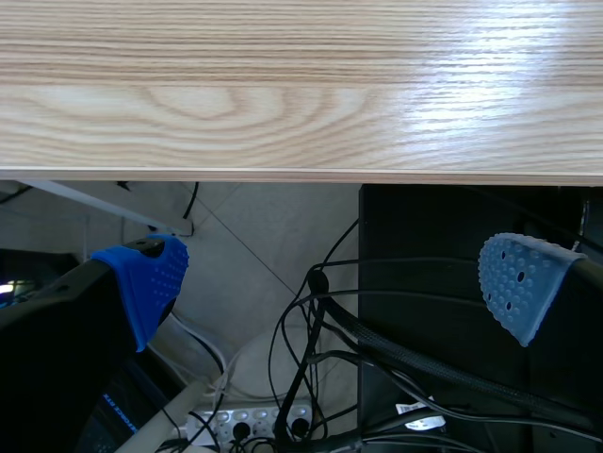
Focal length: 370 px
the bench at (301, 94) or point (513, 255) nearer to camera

point (513, 255)

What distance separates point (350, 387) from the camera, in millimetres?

850 millimetres

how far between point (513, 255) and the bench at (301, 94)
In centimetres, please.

9.8 centimetres

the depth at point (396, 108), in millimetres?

148 millimetres

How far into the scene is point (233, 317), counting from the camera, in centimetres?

89.0 centimetres

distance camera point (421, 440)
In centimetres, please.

34.5 centimetres

